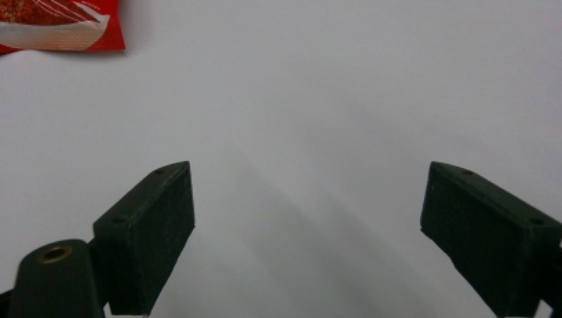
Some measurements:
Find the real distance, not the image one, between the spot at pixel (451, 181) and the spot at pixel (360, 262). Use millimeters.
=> 60 mm
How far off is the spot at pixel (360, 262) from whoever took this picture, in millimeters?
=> 127 mm
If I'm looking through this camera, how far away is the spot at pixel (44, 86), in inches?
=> 6.4 in
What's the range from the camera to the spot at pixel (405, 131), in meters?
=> 0.162 m
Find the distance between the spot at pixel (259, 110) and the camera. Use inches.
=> 6.4 in
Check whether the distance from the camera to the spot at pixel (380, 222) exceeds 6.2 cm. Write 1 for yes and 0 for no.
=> 1
